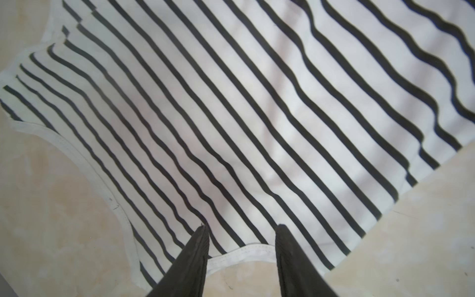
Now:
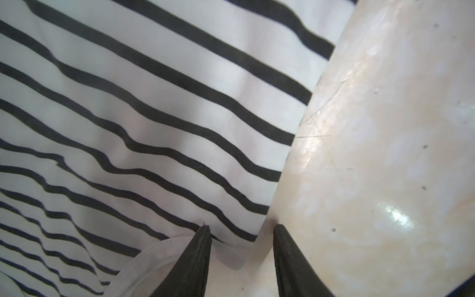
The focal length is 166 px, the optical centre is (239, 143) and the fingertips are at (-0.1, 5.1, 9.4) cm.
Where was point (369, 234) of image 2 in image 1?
[421, 293]
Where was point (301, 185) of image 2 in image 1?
[386, 241]
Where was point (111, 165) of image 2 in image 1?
[267, 188]
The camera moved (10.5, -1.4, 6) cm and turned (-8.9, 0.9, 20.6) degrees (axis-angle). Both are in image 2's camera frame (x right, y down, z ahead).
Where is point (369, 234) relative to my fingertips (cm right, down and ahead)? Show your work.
Match in image 1: (421, 293)
Lens distortion: small
Without the rotation = (421, 293) rotated by (8.9, -0.9, -20.6) degrees = (433, 188)
Shift in x = 433 - 369 = 64 px
Pixels from centre = 433 - 239 = 194 px
Depth = (focal length × move right - pixels from centre × move ahead) / shift = (166 × 10.5 - 194 × 6) / 64 = (1743 - 1164) / 64 = 579 / 64 = 9.0 cm
Right of the camera ≈ 7.1 cm
Down from the camera ≈ 4.7 cm
Offset = (right, down, depth) - fingertips = (7.1, 4.7, 9.0) - (-0.1, 5.1, 9.4) = (7.2, -0.4, -0.4) cm
Between the fingers? no
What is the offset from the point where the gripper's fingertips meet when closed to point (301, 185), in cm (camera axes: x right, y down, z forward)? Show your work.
Match in image 1: (386, 241)
Lens distortion: small
Without the rotation = (386, 241) rotated by (8.9, -0.9, -20.6) degrees = (393, 156)
Shift in x = 393 - 301 = 92 px
Pixels from centre = 393 - 239 = 154 px
Depth = (focal length × move right - pixels from centre × move ahead) / shift = (166 × 10.5 - 154 × 6) / 92 = (1743 - 924) / 92 = 819 / 92 = 8.9 cm
Right of the camera = (x - centre x) × depth / focal length = (301 - 239) × 8.9 / 166 = 3.3 cm
Down from the camera = (y - centre y) × depth / focal length = (185 - 143) × 8.9 / 166 = 2.3 cm
Offset = (right, down, depth) - fingertips = (3.3, 2.3, 8.9) - (-0.1, 5.1, 9.4) = (3.4, -2.8, -0.5) cm
Between the fingers? no
